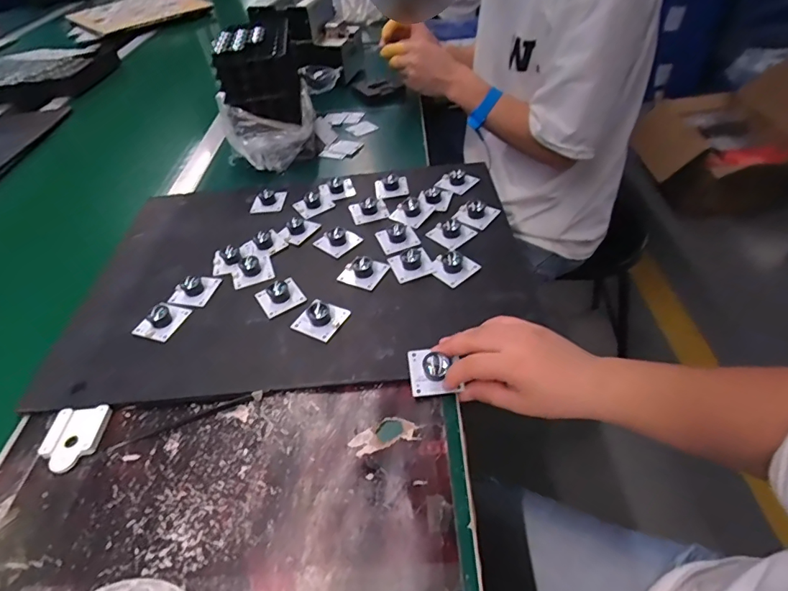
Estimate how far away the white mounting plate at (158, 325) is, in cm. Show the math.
Endpoints: (131, 333), (192, 310)
Actual size ≈ 6.7 cm
Size in pixels = √((192 - 131)² + (333 - 310)²) = 65 px
Focal length ≈ 470 px
Depth = focal length · actual size / size in pixels = 470 · 6.7 / 65 = 48.4 cm
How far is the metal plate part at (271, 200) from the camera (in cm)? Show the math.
Endpoints: (250, 213), (287, 192)
Actual size ≈ 5.7 cm
Size in pixels = √((287 - 250)² + (213 - 192)²) = 43 px
Depth = focal length · actual size / size in pixels = 470 · 5.7 / 43 = 62.3 cm
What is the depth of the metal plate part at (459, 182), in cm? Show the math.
Endpoints: (434, 185), (479, 178)
Actual size ≈ 6.1 cm
Size in pixels = √((479 - 434)² + (185 - 178)²) = 46 px
Depth = focal length · actual size / size in pixels = 470 · 6.1 / 46 = 62.3 cm
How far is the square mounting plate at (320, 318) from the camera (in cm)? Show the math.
Endpoints: (290, 327), (351, 312)
Actual size ≈ 6.0 cm
Size in pixels = √((351 - 290)² + (327 - 312)²) = 63 px
Depth = focal length · actual size / size in pixels = 470 · 6.0 / 63 = 44.8 cm
